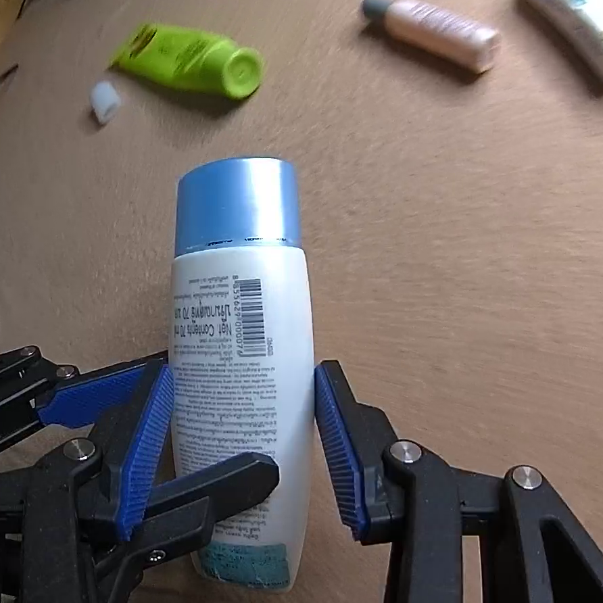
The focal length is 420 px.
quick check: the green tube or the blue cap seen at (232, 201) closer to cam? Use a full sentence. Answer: Between the green tube and the blue cap seen at (232, 201), the one that comes first in depth is the blue cap.
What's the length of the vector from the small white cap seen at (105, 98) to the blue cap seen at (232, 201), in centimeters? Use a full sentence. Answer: The Euclidean distance from the small white cap seen at (105, 98) to the blue cap seen at (232, 201) measures 20.7 cm.
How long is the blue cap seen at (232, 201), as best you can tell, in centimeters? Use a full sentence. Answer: The true length of the blue cap seen at (232, 201), not its pixel size, is 3.7 cm.
